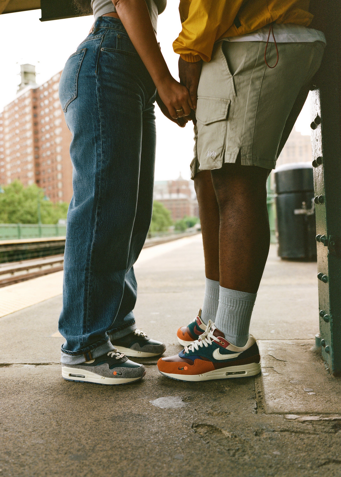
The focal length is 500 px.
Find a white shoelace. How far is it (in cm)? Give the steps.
Position in the image: (202, 339)
Endpoints: (185, 353), (212, 322)
Size in pixels = √((212 - 185)² + (353 - 322)²) = 41 px
Actual size ≈ 12.0 cm
Distance = focal length × actual size / size in pixels = 500 × 12.0 / 41 = 146.3 cm
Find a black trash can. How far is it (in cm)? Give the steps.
Position in the image: (296, 211)
Endpoints: (293, 163), (298, 258)
Size in pixels = √((298 - 293)² + (258 - 163)²) = 95 px
Actual size ≈ 90.6 cm
Distance = focal length × actual size / size in pixels = 500 × 90.6 / 95 = 476.8 cm
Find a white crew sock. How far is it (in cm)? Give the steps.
Position in the image: (235, 315)
Endpoints: (234, 290), (235, 345)
Size in pixels = √((235 - 234)² + (345 - 290)²) = 55 px
Actual size ≈ 16.2 cm
Distance = focal length × actual size / size in pixels = 500 × 16.2 / 55 = 147.3 cm
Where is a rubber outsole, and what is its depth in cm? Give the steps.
Position in the image: (218, 373)
Endpoints: (162, 375), (260, 368)
Size in pixels = √((260 - 162)² + (375 - 368)²) = 98 px
Actual size ≈ 28.4 cm
Distance = focal length × actual size / size in pixels = 500 × 28.4 / 98 = 144.9 cm
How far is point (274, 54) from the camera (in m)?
1.355
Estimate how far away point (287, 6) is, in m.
1.343
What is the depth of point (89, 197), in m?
1.471
